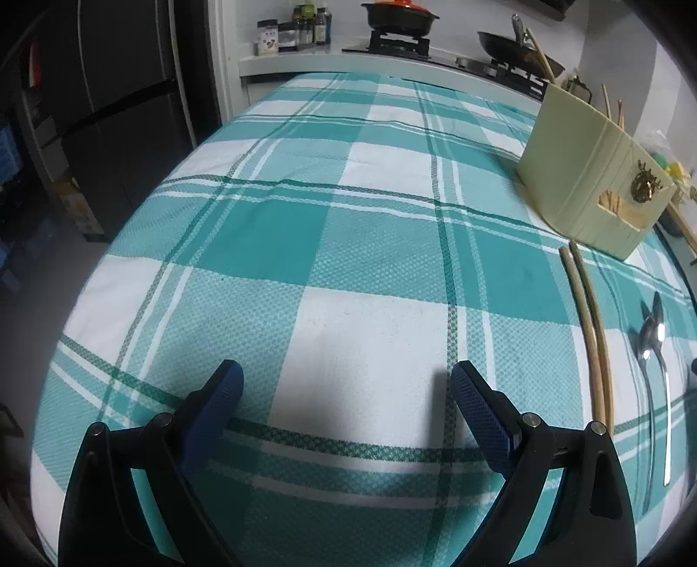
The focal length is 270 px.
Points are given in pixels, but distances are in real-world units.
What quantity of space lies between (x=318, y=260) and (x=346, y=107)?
294 millimetres

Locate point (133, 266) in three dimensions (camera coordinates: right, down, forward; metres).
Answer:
(-0.150, -0.016, 0.146)

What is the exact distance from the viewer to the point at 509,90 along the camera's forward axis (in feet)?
1.43

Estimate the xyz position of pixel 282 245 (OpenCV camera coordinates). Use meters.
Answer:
(-0.039, -0.027, 0.160)

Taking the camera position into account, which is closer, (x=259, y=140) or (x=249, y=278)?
(x=249, y=278)

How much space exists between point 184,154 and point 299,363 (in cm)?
81.1

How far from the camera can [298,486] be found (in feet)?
0.29

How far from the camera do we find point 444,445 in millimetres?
98

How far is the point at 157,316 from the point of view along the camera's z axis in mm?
127

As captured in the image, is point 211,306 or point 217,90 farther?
point 217,90

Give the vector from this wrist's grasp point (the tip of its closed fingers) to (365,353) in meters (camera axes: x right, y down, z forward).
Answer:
(0.009, -0.005, -0.007)

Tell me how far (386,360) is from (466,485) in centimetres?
7.2

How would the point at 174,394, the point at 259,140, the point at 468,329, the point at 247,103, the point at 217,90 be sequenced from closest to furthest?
the point at 174,394 → the point at 468,329 → the point at 259,140 → the point at 217,90 → the point at 247,103

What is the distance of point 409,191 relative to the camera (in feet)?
0.66

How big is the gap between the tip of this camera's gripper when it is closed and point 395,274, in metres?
0.06

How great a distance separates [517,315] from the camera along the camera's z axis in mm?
138

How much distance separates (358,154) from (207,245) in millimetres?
159

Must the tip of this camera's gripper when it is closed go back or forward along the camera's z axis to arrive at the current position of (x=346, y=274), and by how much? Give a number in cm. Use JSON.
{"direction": "forward", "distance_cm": 1.9}

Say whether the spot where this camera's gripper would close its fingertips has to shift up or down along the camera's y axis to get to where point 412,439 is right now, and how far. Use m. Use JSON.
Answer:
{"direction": "down", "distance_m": 0.030}

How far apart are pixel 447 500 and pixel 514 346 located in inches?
3.49

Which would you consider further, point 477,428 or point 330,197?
point 330,197

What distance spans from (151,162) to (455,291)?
0.96 m

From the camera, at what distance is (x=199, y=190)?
0.636 feet

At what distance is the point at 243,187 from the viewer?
195 millimetres

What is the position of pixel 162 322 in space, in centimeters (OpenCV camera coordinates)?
(-10.3, 1.9, 12.5)

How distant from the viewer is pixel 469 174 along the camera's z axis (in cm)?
22.7

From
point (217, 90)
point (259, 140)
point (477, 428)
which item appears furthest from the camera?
point (217, 90)
